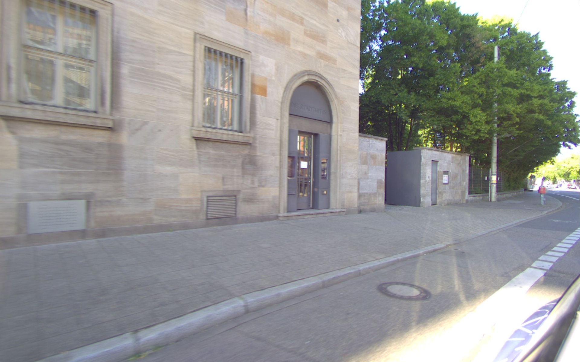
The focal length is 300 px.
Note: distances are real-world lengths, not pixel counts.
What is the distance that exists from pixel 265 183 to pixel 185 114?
9.28ft

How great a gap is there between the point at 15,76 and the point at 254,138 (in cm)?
499

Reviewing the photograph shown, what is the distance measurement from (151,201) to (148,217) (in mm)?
329

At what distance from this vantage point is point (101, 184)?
5.95 meters

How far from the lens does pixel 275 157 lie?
29.0ft

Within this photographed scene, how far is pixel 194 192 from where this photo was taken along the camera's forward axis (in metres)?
7.19

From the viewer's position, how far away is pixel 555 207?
1697 cm

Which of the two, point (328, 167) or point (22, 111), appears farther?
point (328, 167)

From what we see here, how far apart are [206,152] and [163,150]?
1.04m

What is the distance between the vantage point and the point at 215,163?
7.56 m

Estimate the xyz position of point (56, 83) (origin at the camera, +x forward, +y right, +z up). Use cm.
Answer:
(569, -436, 172)

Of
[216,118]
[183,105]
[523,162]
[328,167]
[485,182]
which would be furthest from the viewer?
[523,162]

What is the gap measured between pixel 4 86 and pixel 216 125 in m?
3.86

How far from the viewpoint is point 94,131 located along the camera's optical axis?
5863mm

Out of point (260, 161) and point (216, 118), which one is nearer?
point (216, 118)

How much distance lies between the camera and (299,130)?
32.9 feet

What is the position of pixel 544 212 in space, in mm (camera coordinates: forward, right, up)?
(14705, 12681, -1657)

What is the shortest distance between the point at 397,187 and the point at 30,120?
1625 cm

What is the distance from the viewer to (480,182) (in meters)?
22.7

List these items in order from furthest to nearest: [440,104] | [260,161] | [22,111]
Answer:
[440,104]
[260,161]
[22,111]

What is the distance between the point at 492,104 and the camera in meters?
20.1

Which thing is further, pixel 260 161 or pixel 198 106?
pixel 260 161

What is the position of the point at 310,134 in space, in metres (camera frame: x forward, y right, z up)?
(10.34, 0.85, 1.43)
